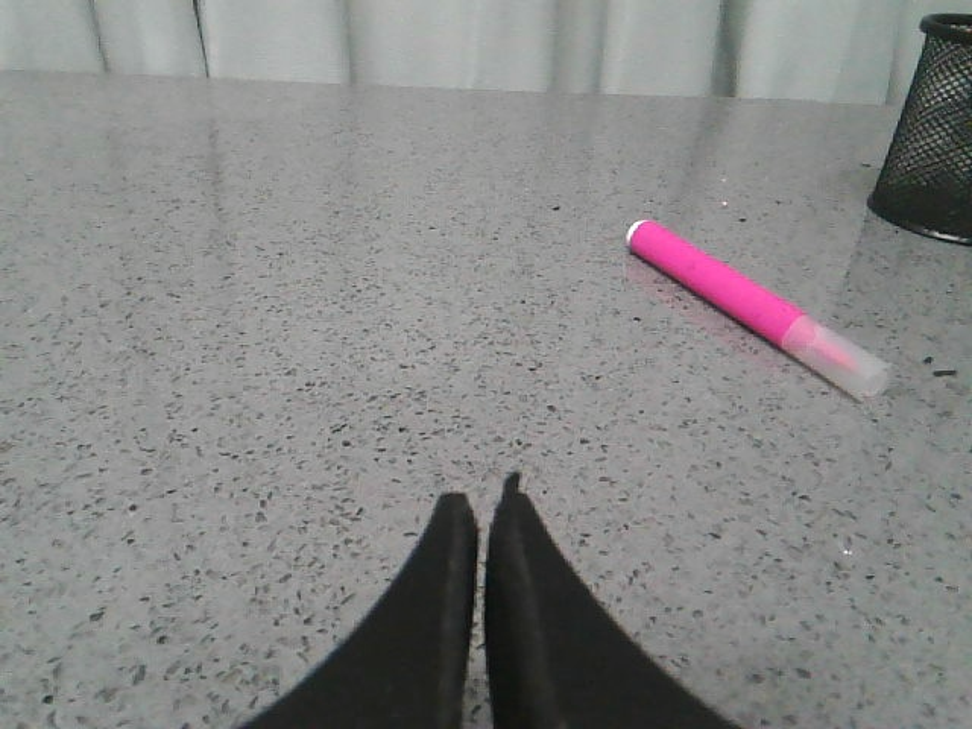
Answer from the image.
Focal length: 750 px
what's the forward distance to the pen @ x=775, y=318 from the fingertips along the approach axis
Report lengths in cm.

16.6 cm

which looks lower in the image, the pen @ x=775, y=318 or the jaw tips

the jaw tips

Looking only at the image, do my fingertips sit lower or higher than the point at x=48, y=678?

higher

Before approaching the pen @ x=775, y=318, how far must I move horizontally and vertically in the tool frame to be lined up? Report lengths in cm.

right by 11.0 cm; down by 2.1 cm

